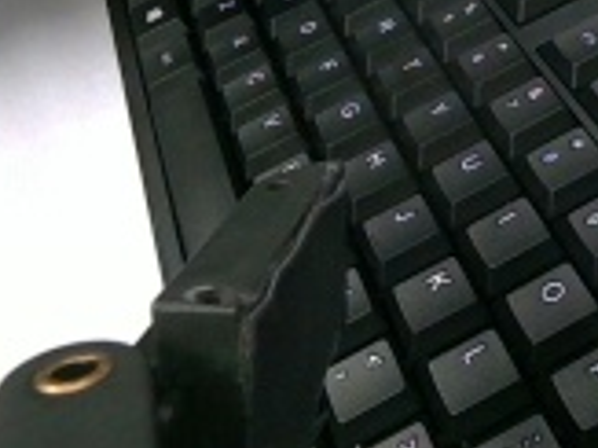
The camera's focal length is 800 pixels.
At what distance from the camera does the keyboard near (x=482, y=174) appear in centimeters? 17.0 centimetres
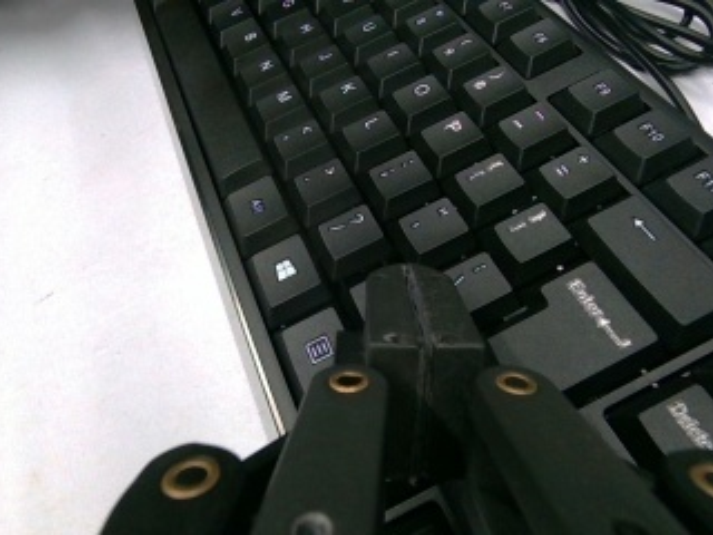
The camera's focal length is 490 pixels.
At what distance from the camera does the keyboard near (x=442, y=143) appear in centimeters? 13.4 centimetres
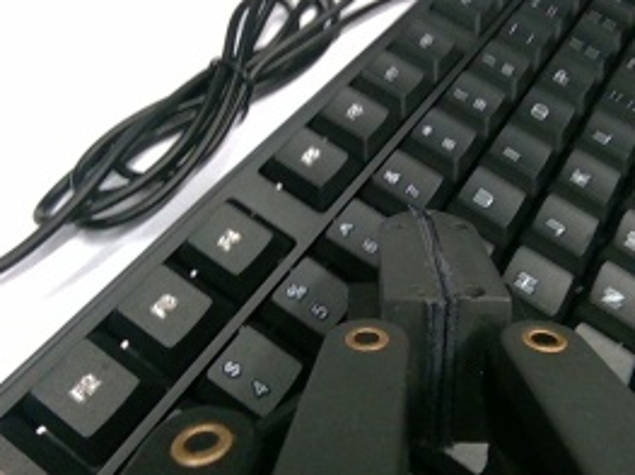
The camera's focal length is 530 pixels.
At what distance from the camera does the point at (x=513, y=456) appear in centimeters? 6.5 centimetres
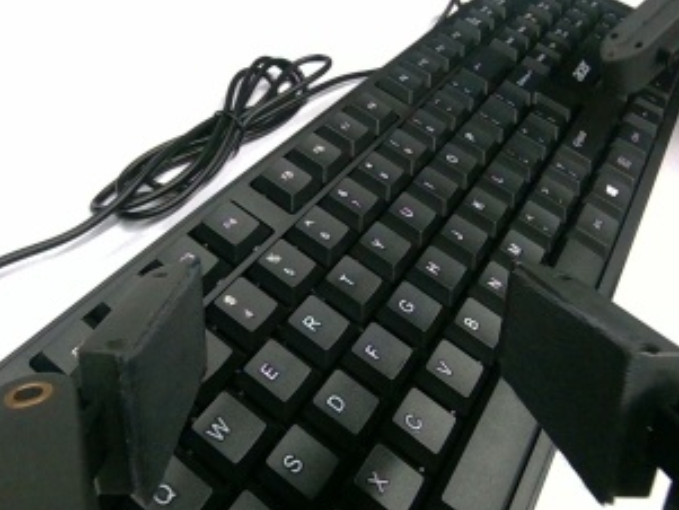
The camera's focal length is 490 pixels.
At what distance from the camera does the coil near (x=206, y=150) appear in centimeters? 18.4 centimetres
